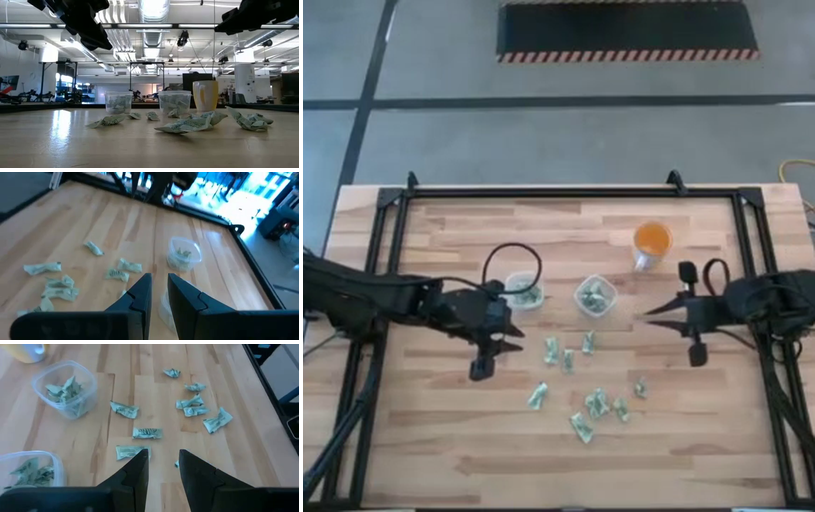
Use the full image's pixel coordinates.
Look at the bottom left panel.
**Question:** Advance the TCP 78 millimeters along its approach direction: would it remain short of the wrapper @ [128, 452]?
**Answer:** yes

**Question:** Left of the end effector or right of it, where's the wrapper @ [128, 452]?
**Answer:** Left, no doubt.

